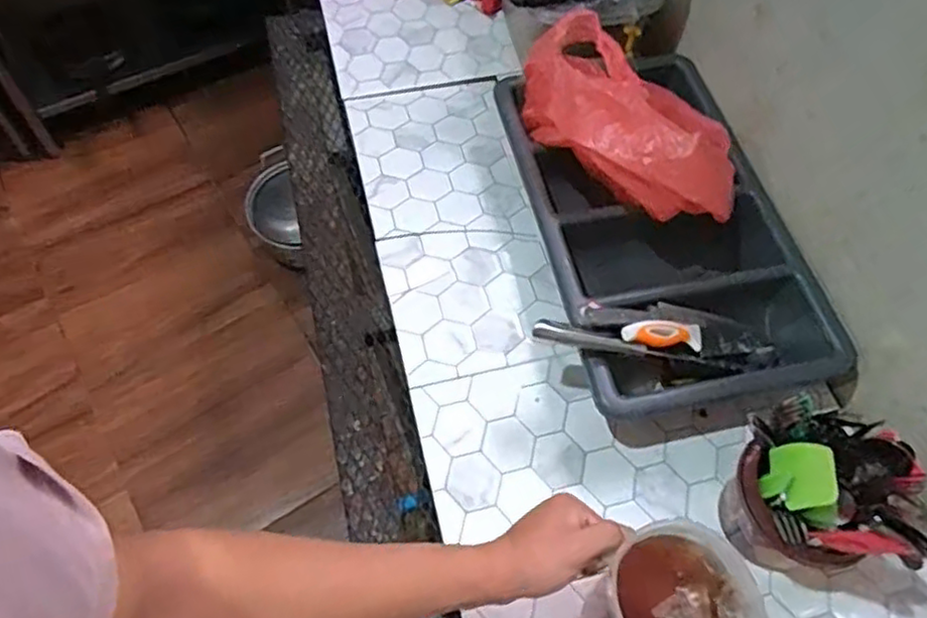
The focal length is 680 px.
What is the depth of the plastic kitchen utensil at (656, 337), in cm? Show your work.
Edges: (620, 331), (702, 338)
Actual size ≈ 9.0 cm
Size in pixels = √((702 - 620)² + (338 - 331)²) = 82 px
Distance from the camera = focal length · actual size / size in pixels = 680 · 9.0 / 82 = 74.6 cm
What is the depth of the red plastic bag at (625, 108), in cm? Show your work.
Edges: (530, 47), (727, 220)
Actual size ≈ 31.5 cm
Size in pixels = √((727 - 530)² + (220 - 47)²) = 262 px
Distance from the camera = focal length · actual size / size in pixels = 680 · 31.5 / 262 = 81.8 cm
